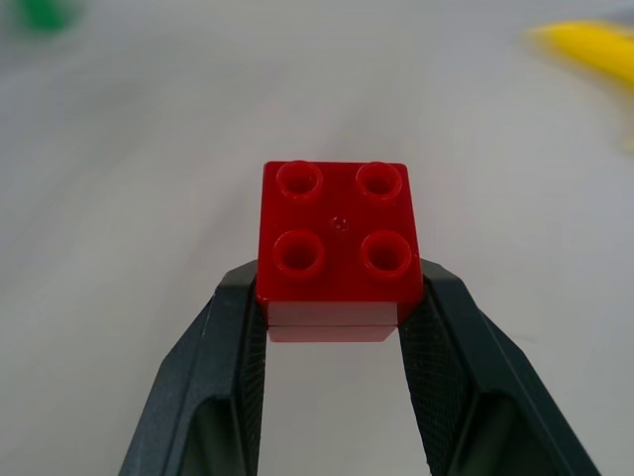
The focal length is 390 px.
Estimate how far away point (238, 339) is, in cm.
6.5
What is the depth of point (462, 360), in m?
0.061
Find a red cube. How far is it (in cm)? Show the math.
Position in the image: (340, 275)
Endpoints: (259, 250), (418, 250)
Span in pixels = 418 - 259 = 159 px
True span ≈ 3.2 cm
Depth = focal length · true span / span in pixels = 390 · 3.2 / 159 = 7.8 cm
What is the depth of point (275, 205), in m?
0.082
